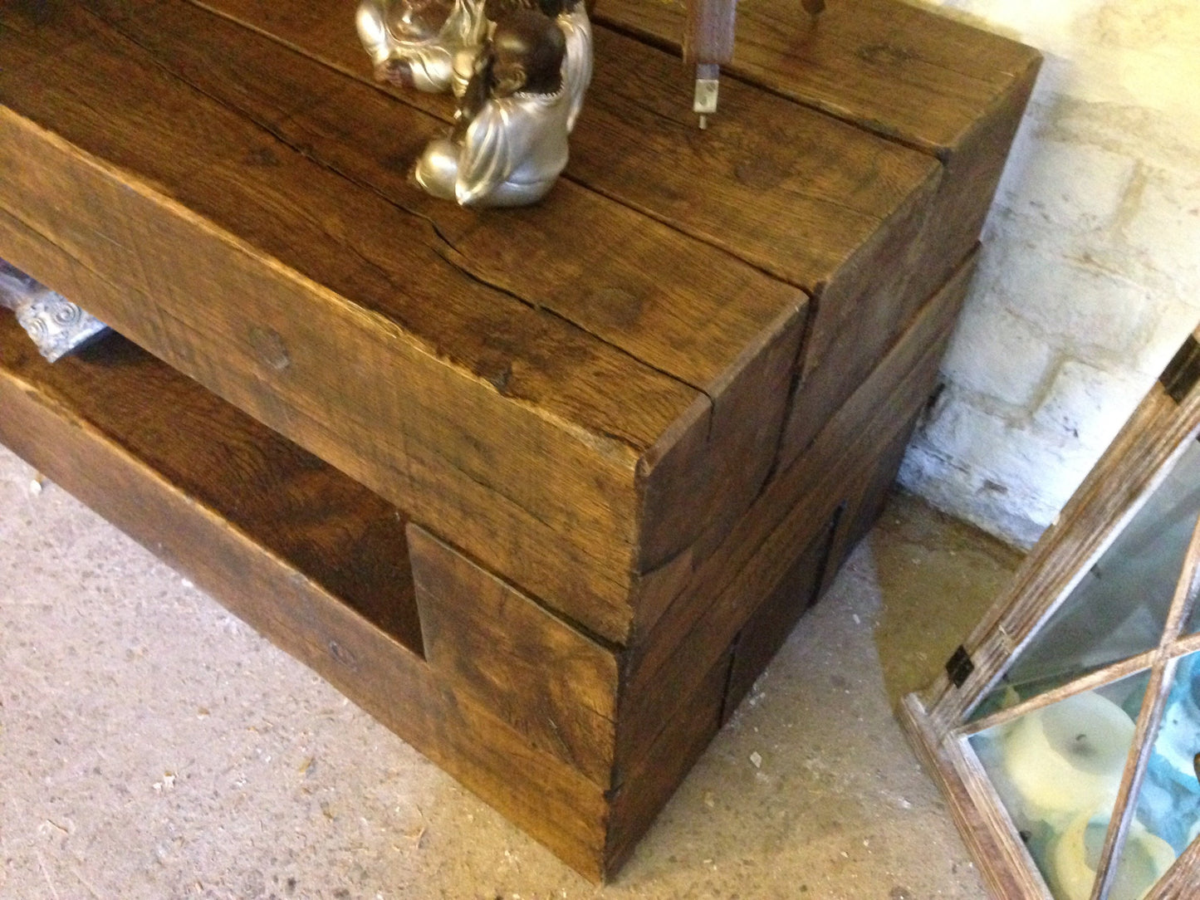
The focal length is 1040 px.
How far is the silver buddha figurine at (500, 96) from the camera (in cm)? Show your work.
Endpoints: (562, 25), (459, 205)
Physical size ≈ 14.0 cm
Size in the image = √((562 − 459)² + (205 − 25)²) = 207 px
Depth = focal length × physical size / size in the image = 1040 × 14.0 / 207 = 70.3 cm
